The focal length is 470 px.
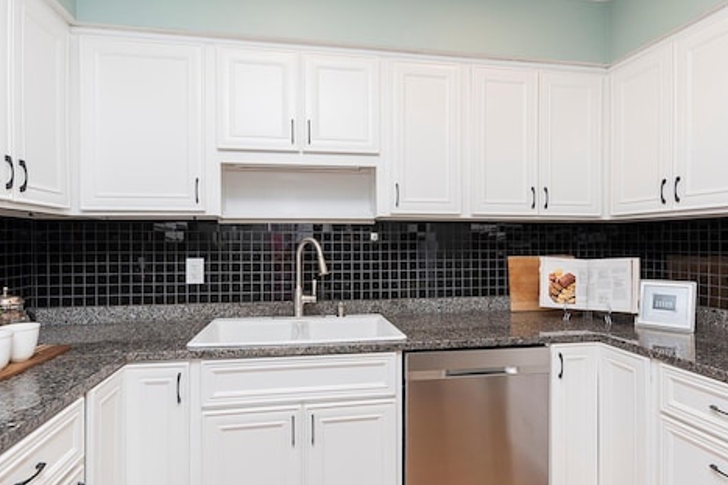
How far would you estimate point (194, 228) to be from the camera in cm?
235

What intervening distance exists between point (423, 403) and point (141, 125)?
1660mm

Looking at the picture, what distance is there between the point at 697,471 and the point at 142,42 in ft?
8.78

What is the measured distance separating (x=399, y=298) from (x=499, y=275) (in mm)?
593

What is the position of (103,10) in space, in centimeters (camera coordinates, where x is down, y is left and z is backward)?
(-98, 110, -197)

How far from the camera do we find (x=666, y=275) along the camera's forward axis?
2.52 meters

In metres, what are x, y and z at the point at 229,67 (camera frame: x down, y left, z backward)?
(-0.78, 0.60, -2.08)

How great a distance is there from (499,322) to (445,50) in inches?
52.9

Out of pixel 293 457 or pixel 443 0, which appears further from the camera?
pixel 443 0

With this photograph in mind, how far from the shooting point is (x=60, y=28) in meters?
1.85

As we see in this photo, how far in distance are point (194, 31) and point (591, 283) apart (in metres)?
2.20

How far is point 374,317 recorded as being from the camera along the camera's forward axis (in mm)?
2385

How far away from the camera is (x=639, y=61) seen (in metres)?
2.24

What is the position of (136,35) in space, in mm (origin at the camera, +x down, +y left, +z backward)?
(-895, 982, -2015)

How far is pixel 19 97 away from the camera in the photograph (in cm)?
157

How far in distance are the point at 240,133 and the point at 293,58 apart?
42 centimetres

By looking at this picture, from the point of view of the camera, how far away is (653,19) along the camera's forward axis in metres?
2.15

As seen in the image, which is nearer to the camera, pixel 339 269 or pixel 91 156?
pixel 91 156

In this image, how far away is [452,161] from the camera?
2.31 meters

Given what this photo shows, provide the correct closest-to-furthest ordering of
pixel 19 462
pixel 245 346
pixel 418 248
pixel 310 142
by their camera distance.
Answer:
pixel 19 462 < pixel 245 346 < pixel 310 142 < pixel 418 248

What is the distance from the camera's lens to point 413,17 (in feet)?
7.35

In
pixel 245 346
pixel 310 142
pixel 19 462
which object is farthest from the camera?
pixel 310 142

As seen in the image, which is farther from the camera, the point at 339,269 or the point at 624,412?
the point at 339,269
